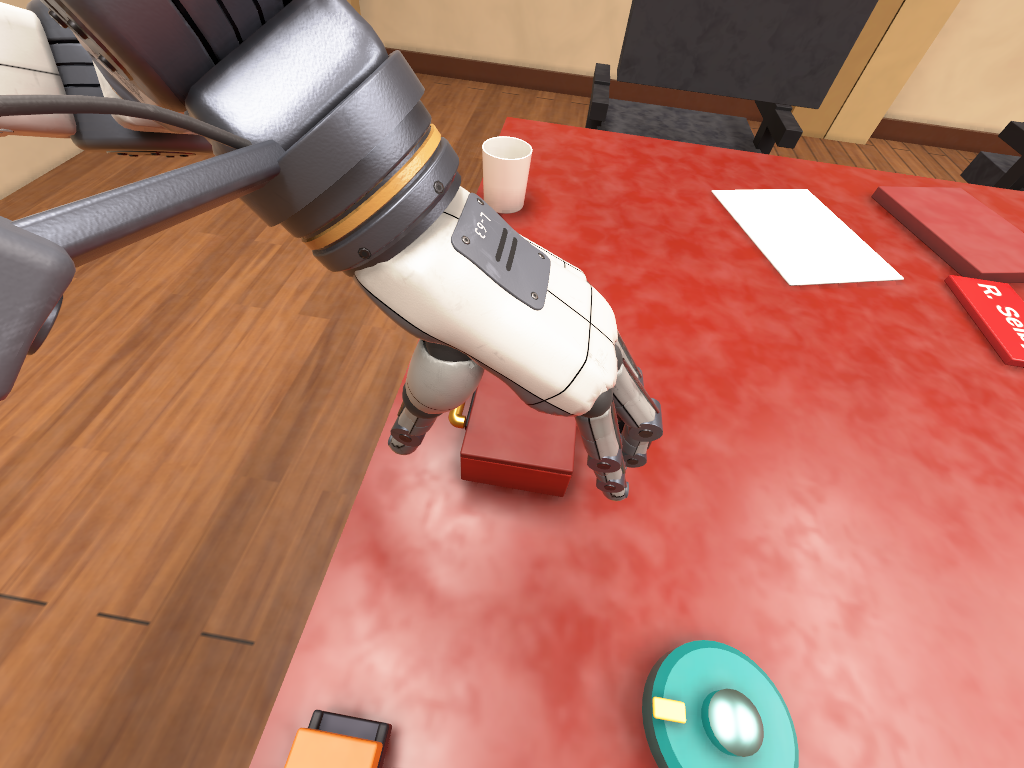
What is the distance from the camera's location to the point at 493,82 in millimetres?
3174

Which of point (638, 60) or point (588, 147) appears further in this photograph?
point (638, 60)

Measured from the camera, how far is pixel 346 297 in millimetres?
1699

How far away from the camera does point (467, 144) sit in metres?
2.566

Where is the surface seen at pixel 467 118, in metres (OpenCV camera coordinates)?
(-0.276, -1.645, 2.786)

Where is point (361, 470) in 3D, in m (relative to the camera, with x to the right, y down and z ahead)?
(-0.423, 0.243, 1.263)

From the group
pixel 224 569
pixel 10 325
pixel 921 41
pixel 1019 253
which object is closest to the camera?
pixel 10 325

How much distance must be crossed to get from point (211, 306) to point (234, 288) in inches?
4.39

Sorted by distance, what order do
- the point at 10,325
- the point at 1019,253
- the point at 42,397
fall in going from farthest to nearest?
1. the point at 42,397
2. the point at 1019,253
3. the point at 10,325

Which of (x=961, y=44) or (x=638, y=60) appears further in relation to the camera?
(x=961, y=44)

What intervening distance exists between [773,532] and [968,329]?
0.500 m

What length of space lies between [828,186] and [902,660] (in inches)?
33.64

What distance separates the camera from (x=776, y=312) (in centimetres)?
62.6

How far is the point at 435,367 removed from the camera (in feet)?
0.540

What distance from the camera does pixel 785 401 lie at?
1.723ft

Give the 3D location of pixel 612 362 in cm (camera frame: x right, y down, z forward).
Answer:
(4.0, -0.8, 17.7)

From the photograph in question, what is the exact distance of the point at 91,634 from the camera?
976 millimetres

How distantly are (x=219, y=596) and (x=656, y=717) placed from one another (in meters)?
1.105

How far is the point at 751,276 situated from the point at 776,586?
0.458m

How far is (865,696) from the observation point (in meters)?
0.345

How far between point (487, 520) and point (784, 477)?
30.7 centimetres

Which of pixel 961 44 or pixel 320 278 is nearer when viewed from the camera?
pixel 320 278

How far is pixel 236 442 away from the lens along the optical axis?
128.8 cm
